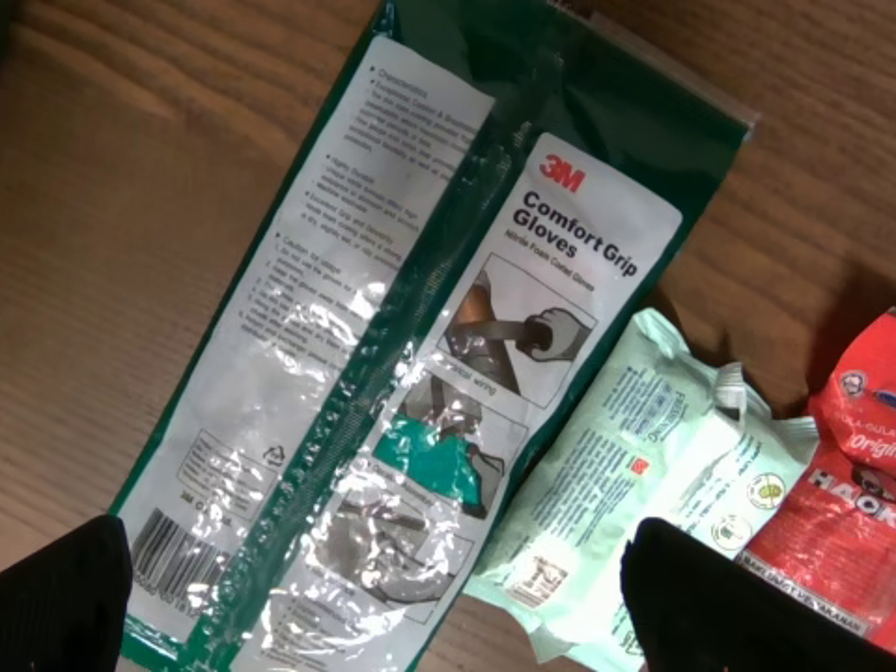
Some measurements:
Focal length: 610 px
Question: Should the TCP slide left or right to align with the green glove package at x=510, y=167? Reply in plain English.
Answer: To line up with the green glove package at x=510, y=167, the gripper must shift right.

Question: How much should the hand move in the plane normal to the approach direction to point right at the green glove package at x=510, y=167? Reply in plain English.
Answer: Aligning the claw with the green glove package at x=510, y=167 in the gripper's frame takes 1.9 in to the right and 1.3 in up.

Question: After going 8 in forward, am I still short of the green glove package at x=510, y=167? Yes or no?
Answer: No

